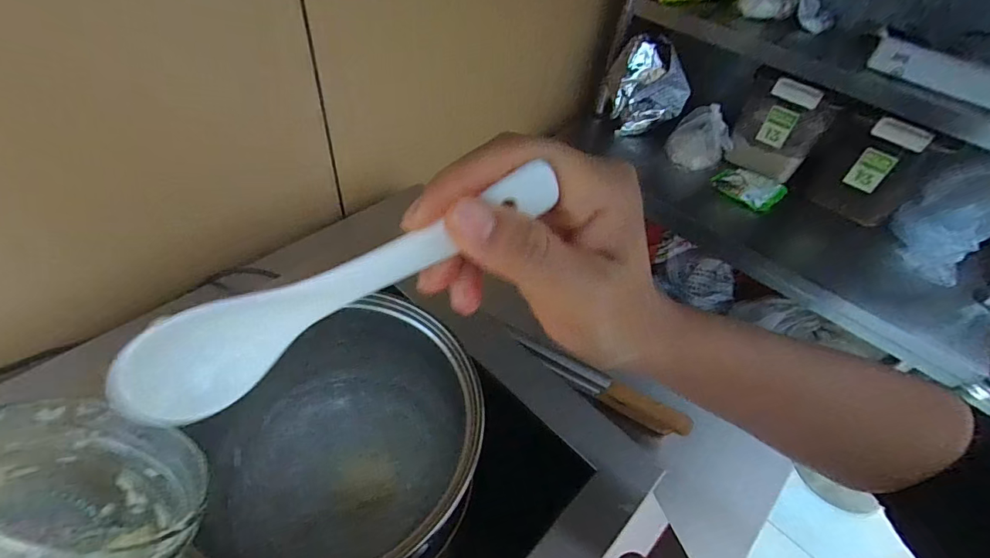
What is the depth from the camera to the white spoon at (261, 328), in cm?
16.4
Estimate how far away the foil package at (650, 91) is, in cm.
118.7
